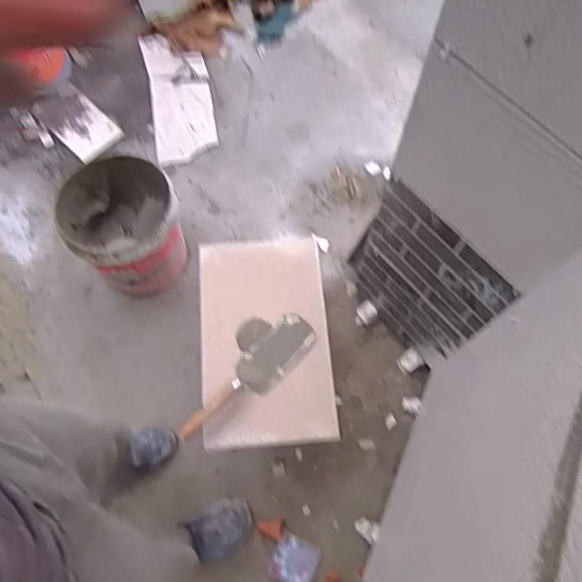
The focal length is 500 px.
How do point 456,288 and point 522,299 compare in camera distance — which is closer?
point 522,299

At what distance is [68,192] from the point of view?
4.615ft

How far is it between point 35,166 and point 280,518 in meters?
1.431

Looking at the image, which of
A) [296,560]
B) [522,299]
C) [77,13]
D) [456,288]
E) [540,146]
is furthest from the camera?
[296,560]

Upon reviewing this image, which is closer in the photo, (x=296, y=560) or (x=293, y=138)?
(x=296, y=560)

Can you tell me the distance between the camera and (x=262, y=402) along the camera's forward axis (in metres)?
1.112

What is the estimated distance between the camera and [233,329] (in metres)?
1.169

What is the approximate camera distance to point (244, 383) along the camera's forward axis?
1.125 meters

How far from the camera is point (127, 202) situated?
1.453 m

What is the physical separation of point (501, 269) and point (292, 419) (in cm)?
53.8

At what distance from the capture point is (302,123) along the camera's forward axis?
181.7 centimetres

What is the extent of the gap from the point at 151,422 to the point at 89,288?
0.453 meters

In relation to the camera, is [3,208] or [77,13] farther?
[3,208]

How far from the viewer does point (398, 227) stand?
109.9cm

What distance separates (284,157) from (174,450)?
1.051 meters

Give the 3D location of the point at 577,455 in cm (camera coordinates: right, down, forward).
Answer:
(28.8, 16.6, 50.1)

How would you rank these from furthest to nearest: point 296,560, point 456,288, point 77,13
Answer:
point 296,560 → point 456,288 → point 77,13

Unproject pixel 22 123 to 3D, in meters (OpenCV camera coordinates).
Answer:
(-0.972, -0.605, 1.797)

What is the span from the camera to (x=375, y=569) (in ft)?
4.047

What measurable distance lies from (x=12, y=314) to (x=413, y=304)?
123.0 centimetres

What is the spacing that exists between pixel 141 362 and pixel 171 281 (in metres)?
0.260

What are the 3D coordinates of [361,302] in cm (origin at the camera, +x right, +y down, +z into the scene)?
(21.5, 3.6, 151.3)

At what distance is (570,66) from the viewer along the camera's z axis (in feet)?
1.860
